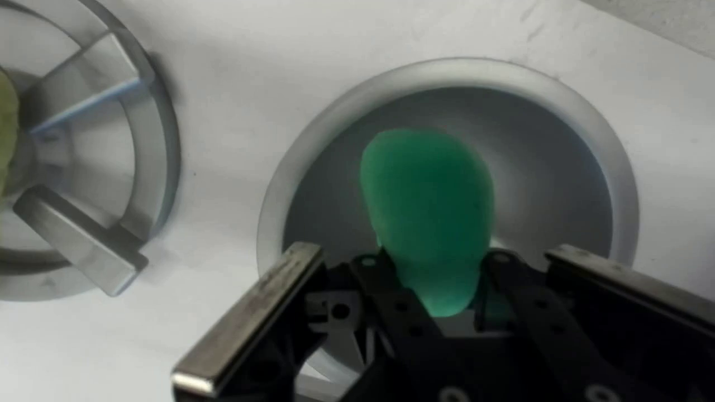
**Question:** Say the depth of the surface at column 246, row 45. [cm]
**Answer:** It's roughly 15.9 cm from the lens.

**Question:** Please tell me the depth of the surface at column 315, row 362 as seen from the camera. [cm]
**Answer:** The camera is 19.2 cm from the surface at column 315, row 362.

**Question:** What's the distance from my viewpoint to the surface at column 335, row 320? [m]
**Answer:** Roughly 0.118 m.

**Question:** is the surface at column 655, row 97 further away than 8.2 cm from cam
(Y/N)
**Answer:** Y

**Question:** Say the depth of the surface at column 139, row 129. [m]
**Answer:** Approximately 0.156 m.

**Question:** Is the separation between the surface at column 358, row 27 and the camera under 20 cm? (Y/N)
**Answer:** Y

